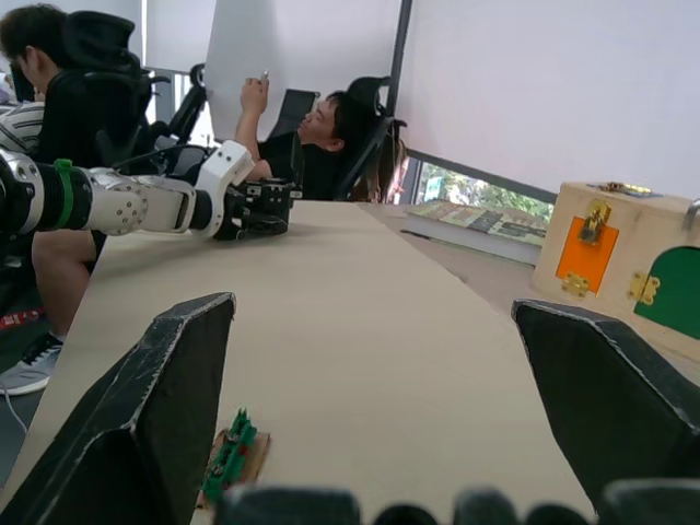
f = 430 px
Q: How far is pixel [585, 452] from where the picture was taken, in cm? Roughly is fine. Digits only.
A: 8
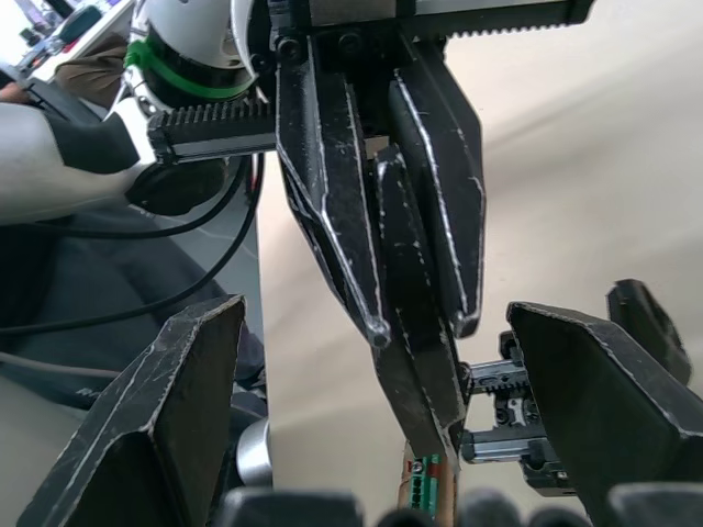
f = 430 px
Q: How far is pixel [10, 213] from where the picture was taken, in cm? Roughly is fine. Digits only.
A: 24
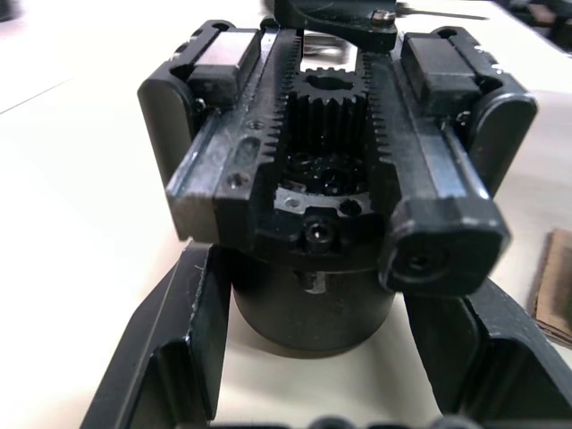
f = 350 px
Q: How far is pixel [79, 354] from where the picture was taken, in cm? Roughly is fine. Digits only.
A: 9
